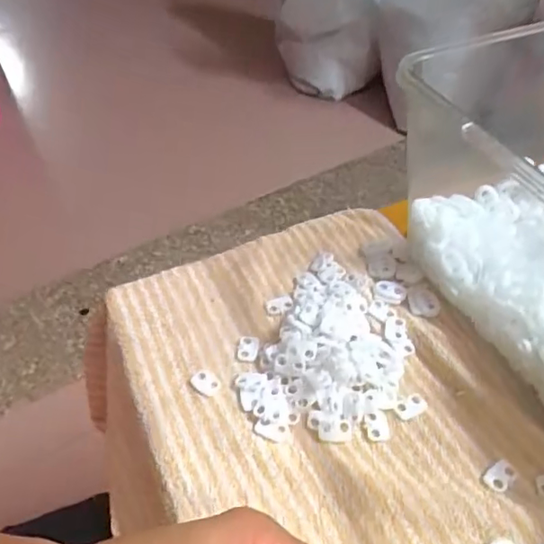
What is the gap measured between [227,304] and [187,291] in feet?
0.10

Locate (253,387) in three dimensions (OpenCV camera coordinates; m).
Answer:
(-0.011, 0.068, 0.325)

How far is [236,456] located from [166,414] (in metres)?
0.05

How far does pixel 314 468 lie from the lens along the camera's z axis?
0.29m

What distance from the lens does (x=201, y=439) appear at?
0.30 meters

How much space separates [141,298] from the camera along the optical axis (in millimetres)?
387

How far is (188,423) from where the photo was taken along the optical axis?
0.32 metres

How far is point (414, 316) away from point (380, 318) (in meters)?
0.02

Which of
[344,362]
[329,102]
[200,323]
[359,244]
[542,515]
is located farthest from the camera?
[329,102]

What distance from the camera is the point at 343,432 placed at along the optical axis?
305 millimetres

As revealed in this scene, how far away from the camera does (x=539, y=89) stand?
1.29 m

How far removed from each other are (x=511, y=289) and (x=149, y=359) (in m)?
0.22

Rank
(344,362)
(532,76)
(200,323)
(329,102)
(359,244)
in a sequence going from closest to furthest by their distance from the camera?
1. (344,362)
2. (200,323)
3. (359,244)
4. (532,76)
5. (329,102)

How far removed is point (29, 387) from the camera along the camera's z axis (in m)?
0.91

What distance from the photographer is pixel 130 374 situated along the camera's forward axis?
343 millimetres

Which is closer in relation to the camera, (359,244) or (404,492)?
(404,492)

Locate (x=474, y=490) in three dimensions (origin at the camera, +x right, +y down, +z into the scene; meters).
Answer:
(0.105, 0.114, 0.282)

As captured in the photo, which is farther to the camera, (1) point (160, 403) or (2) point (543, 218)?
(2) point (543, 218)

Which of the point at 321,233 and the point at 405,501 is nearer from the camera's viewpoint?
the point at 405,501

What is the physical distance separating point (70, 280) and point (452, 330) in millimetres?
912

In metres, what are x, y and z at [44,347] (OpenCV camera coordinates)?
(-0.409, 0.136, 0.995)

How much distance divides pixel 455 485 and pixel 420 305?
12.0 cm

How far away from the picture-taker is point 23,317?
1.04m
